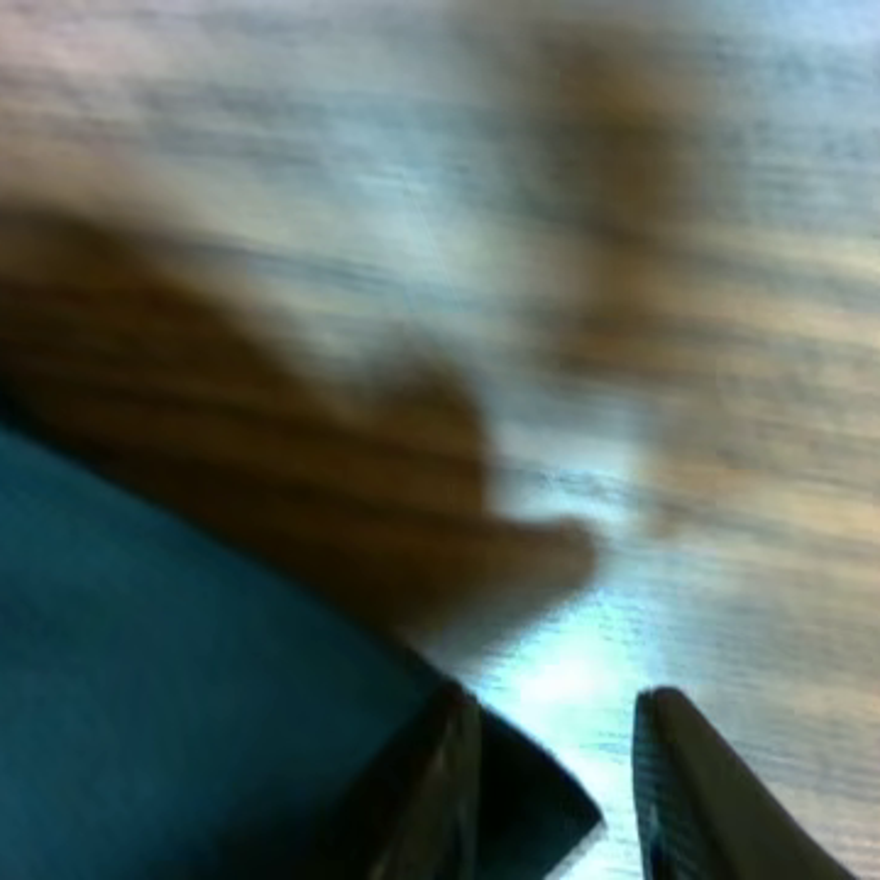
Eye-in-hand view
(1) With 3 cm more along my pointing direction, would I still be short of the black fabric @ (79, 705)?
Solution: no
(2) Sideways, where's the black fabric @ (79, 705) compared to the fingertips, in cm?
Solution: 6.7 left
